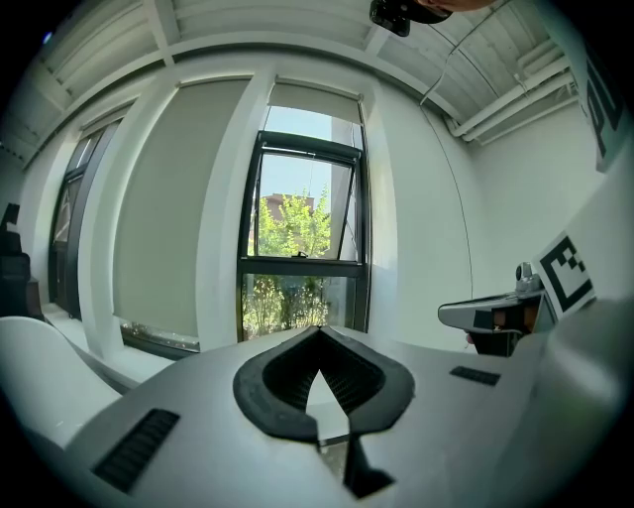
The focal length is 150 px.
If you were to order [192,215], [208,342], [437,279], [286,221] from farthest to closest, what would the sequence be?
[286,221] > [437,279] > [192,215] > [208,342]

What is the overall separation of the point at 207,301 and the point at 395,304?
81.9 centimetres

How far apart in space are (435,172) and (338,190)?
28.91 inches

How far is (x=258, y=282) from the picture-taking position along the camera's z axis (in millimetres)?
891

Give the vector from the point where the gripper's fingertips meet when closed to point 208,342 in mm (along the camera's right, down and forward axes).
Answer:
(-433, 293, 343)

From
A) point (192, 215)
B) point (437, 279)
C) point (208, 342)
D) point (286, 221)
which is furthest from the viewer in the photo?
point (286, 221)

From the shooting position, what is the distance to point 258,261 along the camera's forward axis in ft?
2.558

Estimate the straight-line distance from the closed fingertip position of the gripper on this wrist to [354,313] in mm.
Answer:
979

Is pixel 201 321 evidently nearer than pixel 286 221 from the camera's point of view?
Yes

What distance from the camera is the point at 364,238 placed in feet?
3.041

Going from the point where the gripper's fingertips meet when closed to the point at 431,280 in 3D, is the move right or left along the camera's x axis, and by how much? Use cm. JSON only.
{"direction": "right", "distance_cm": 63.6}

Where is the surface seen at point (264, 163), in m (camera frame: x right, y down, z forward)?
(-0.389, -0.644, 0.942)

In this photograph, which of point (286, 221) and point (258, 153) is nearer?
point (258, 153)

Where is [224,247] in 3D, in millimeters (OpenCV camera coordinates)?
(-375, -24, 541)

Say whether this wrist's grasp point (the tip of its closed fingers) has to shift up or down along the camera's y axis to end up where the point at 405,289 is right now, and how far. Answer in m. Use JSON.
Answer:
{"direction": "down", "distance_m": 0.126}

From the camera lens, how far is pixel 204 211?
48.3 centimetres

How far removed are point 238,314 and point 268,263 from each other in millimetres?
349

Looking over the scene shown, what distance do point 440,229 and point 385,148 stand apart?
0.602 metres

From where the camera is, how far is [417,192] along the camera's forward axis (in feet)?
2.462

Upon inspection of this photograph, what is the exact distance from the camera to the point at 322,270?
0.870 m

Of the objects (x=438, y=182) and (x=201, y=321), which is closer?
(x=201, y=321)

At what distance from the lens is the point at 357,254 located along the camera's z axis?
3.023 ft

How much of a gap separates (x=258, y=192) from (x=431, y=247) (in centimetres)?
115.5

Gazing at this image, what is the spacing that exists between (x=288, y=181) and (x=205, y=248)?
754 millimetres

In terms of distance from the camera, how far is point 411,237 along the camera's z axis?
709mm

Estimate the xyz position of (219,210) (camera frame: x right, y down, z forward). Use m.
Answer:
(-0.376, -0.162, 0.498)

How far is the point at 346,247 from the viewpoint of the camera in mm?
1151
